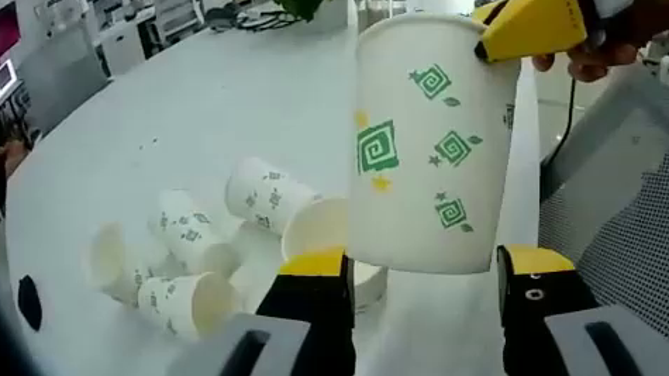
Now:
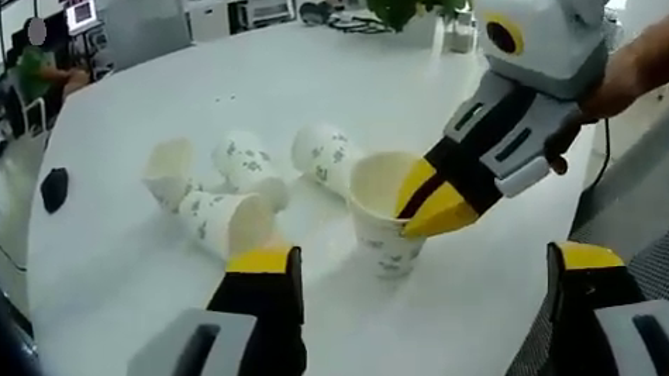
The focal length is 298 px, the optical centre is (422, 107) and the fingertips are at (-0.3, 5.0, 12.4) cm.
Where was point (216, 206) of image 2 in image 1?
[172, 298]
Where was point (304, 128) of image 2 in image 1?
[233, 175]
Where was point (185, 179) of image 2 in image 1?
[132, 273]
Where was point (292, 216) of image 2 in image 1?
[248, 273]
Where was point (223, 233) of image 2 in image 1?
[189, 324]
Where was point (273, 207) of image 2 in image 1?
[227, 273]
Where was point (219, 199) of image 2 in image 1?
[172, 288]
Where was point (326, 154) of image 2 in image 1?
[261, 200]
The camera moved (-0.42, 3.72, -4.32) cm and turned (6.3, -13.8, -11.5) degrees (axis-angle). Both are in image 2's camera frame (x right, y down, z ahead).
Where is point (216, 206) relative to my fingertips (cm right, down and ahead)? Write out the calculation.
Same point in image 1: (172, 298)
Lens distortion: too large to triangulate
Depth ≈ 19.7 cm
Right of the camera ≈ -17.5 cm
Down from the camera ≈ 8.4 cm
Offset = (right, down, depth) - fingertips = (-17.5, 8.4, 19.7) - (-0.3, 5.0, 12.4) = (-17.2, 3.4, 7.3) cm
Between the fingers? no
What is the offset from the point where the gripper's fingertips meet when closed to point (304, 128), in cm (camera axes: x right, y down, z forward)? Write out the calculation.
Same point in image 1: (233, 175)
Lens distortion: significant, but it mostly cancels in the depth
With the camera's turn undone = (233, 175) rotated by (-6.3, 13.8, 11.5) degrees = (307, 171)
Shift in y = 171 - 128 = 43 px
Pixels from centre = 171 - 107 = 64 px
Depth = (focal length * move down - pixels from centre * move ahead) / shift = (298 * 3.72 - 64 * (-4.32)) / 43 = (1108.56 - (-276.48)) / 43 = 1385.04 / 43 = 32.2 cm
Right of the camera ≈ -13.5 cm
Down from the camera ≈ 2.5 cm
Offset = (right, down, depth) - fingertips = (-13.5, 2.5, 32.2) - (-0.3, 5.0, 12.4) = (-13.2, -2.5, 19.8) cm
Between the fingers? no
